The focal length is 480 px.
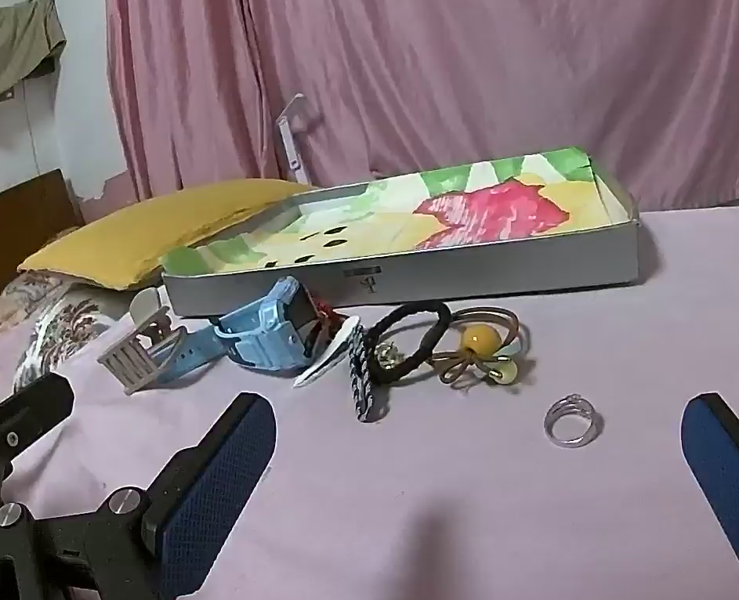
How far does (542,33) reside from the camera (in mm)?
1097

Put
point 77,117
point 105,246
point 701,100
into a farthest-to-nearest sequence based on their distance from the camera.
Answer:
point 77,117 > point 701,100 > point 105,246

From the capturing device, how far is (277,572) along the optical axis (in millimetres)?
142

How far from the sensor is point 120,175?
6.961ft

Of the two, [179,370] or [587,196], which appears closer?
[179,370]

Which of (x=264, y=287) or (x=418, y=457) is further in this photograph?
(x=264, y=287)

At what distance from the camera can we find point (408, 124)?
1.413 metres

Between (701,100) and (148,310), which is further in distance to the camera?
(701,100)

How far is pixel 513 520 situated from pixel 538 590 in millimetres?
29

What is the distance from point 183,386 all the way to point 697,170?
136.9 cm

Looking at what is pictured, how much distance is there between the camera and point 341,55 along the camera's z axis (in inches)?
54.81

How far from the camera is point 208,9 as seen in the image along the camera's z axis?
1.431 m

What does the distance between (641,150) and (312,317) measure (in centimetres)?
124.8

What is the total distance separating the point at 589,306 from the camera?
0.795 feet

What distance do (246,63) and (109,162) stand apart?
109.9 cm

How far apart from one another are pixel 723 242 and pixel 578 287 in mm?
120

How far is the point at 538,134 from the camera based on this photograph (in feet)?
4.103

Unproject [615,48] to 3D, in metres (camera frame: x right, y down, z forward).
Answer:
(0.631, -0.675, 1.032)

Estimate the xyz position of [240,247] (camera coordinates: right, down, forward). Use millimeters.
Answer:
(-129, -49, 463)

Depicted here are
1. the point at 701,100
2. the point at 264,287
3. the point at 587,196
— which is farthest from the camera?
the point at 701,100

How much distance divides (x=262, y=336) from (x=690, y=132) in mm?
1318

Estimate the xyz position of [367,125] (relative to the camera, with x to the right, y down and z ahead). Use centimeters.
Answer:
(-1.9, -55.2, 147.4)

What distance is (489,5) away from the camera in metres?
1.123
